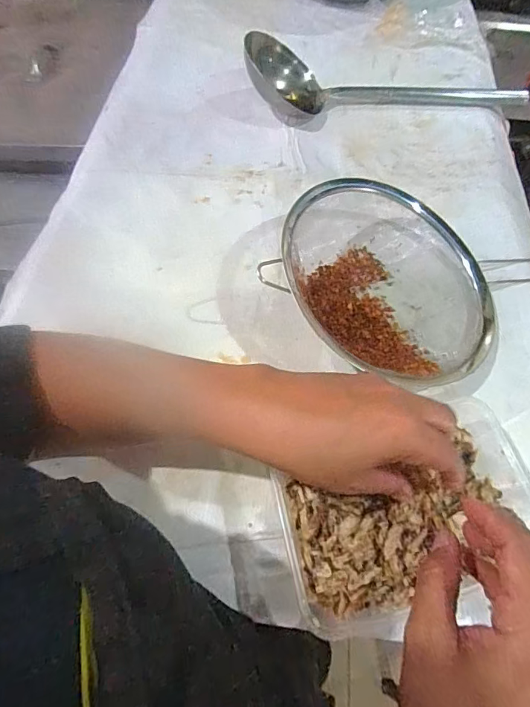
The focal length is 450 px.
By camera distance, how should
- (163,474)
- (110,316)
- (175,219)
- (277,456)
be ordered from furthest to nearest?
1. (175,219)
2. (110,316)
3. (163,474)
4. (277,456)

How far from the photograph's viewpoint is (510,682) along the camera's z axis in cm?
19.5

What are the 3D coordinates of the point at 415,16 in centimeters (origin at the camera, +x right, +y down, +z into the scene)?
(25.2, -56.2, 66.8)

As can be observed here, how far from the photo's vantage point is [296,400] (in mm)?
263

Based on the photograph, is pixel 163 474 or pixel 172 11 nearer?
pixel 163 474

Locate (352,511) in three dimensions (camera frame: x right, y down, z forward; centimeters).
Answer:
(6.0, 10.4, 31.7)

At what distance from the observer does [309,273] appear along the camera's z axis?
416 mm

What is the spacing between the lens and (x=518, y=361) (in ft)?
1.343

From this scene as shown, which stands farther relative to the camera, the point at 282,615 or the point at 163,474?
the point at 163,474

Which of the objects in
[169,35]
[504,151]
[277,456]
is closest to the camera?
[277,456]

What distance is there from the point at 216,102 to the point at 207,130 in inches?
2.77

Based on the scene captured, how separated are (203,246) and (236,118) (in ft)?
0.749

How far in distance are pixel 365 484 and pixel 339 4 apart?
863mm

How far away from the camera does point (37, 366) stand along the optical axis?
32.0 centimetres

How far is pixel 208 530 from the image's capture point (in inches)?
14.14

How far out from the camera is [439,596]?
0.231 metres

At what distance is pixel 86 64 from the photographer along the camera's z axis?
800 mm

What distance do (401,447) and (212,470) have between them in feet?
0.580

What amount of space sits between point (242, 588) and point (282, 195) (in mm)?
386

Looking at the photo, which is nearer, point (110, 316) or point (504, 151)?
point (110, 316)

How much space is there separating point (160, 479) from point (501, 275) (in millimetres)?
382

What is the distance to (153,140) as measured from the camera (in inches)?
22.01

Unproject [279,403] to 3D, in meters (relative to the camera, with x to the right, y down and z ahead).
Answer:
(0.009, 0.027, 0.264)
